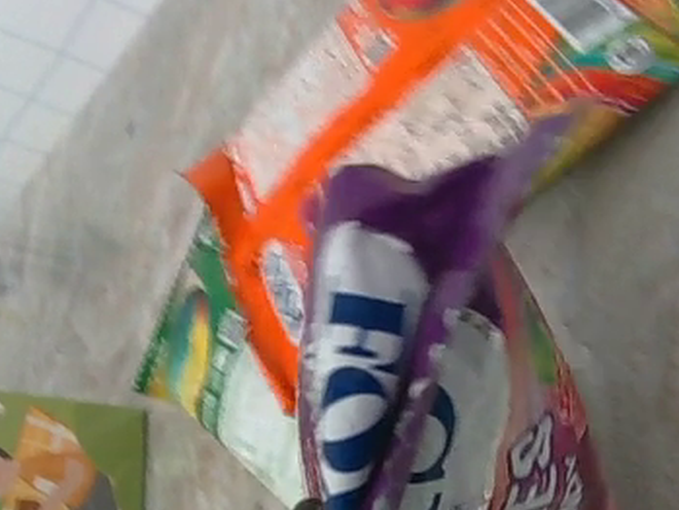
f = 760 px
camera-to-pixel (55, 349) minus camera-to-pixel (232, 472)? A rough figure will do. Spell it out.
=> Twenty-four centimetres
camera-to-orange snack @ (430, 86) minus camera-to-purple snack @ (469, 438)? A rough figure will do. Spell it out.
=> Fourteen centimetres
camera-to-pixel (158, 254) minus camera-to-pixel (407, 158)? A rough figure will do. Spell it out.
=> Twenty-two centimetres
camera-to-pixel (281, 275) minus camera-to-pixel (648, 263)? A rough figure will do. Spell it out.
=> Six centimetres
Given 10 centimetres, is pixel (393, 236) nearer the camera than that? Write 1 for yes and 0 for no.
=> 1
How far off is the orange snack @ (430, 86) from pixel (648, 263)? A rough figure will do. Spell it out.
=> Nine centimetres
